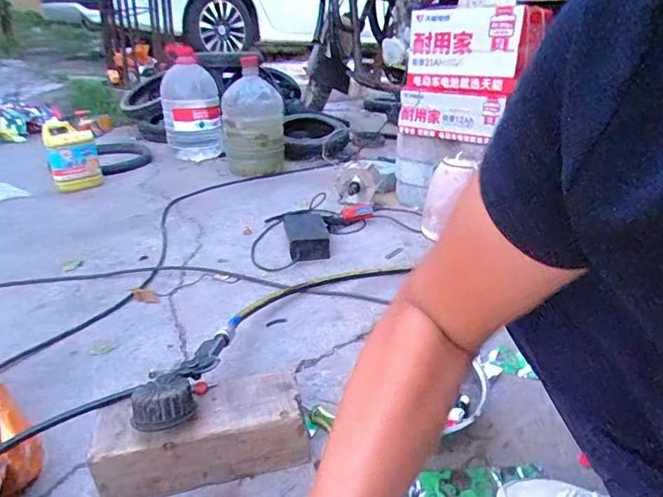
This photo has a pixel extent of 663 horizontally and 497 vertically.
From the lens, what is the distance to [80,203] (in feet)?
4.49

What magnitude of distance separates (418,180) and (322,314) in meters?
0.66

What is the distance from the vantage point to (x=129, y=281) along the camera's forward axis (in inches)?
39.41

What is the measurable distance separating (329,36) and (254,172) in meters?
1.20

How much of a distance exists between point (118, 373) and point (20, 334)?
21.9cm

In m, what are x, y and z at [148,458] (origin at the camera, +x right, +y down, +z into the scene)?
(-0.210, 0.241, 0.534)

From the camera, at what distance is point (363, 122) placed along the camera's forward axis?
2.85 metres

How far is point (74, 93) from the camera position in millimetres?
2300

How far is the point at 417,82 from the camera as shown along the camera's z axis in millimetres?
1355

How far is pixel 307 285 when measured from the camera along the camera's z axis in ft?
3.26

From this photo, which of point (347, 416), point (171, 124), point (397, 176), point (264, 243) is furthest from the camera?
point (171, 124)

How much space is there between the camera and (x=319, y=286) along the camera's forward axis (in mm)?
1004

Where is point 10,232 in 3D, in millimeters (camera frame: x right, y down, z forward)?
(-782, -40, 1135)

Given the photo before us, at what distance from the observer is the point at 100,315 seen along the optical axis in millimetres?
879

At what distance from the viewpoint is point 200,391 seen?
60.7 cm

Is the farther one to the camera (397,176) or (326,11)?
(326,11)

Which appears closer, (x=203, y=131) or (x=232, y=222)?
(x=232, y=222)

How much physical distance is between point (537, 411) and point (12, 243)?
1.14 m

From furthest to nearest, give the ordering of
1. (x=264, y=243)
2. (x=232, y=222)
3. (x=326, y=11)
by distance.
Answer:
(x=326, y=11) → (x=232, y=222) → (x=264, y=243)

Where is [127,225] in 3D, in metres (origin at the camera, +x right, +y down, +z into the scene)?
(-0.540, -0.060, 1.237)

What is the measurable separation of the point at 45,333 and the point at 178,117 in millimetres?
1071

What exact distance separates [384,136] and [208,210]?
3.550ft

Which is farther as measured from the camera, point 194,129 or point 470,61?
point 194,129
